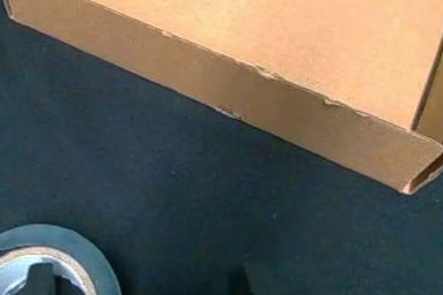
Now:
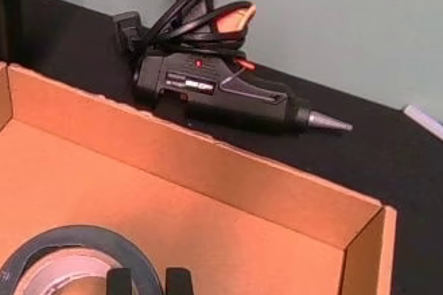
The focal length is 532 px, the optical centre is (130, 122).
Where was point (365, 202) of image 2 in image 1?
out of view
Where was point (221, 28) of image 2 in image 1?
out of view
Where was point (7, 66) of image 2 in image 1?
out of view
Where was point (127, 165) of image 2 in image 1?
out of view
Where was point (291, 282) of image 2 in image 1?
out of view
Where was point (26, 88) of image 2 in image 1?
out of view
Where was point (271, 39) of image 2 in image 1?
out of view
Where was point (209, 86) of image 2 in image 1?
out of view
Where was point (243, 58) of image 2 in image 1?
out of view
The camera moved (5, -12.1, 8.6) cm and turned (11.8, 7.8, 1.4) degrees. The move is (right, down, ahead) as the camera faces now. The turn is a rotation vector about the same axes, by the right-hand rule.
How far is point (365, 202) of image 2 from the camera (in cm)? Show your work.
Same point in image 1: out of view, so can't triangulate
Estimated depth: about 23.5 cm
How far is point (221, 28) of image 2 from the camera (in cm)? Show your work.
Same point in image 1: out of view, so can't triangulate
Estimated depth: about 29.3 cm
